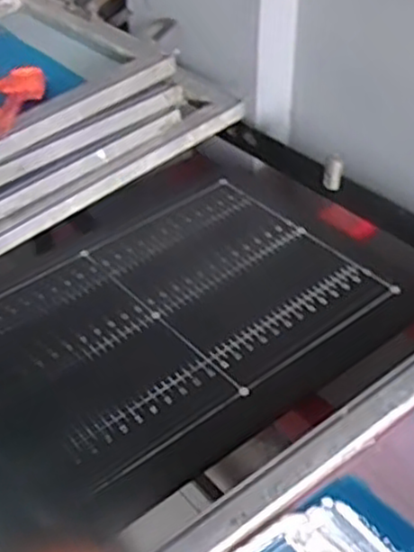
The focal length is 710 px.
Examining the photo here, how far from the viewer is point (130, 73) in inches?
38.54

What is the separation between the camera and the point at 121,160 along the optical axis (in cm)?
100.2

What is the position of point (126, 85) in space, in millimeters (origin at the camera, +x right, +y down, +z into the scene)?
(-109, -254, 963)

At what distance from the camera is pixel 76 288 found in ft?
2.940

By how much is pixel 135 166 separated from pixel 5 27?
0.344 m

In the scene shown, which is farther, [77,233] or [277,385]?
[77,233]

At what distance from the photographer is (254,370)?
79.1 centimetres

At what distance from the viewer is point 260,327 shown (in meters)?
0.834

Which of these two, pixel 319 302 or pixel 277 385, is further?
pixel 319 302

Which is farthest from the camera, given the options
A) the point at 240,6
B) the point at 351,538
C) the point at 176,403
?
the point at 240,6

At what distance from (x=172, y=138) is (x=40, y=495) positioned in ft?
1.831

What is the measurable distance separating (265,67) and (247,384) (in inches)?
22.22

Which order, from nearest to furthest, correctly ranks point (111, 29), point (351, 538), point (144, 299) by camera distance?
point (351, 538) < point (144, 299) < point (111, 29)

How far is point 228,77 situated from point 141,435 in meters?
0.742

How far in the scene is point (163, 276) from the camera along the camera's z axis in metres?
0.892

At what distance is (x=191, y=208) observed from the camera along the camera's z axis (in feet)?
3.359

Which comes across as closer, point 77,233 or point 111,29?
point 77,233

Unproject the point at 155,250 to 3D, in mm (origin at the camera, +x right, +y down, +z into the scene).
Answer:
(-71, -34, 973)

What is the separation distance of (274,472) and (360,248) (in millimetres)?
549

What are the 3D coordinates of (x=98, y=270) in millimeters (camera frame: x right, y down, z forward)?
(-141, -7, 918)

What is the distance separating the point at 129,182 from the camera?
3.315ft

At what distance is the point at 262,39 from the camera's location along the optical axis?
1.086 metres

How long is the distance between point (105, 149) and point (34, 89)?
0.137 meters
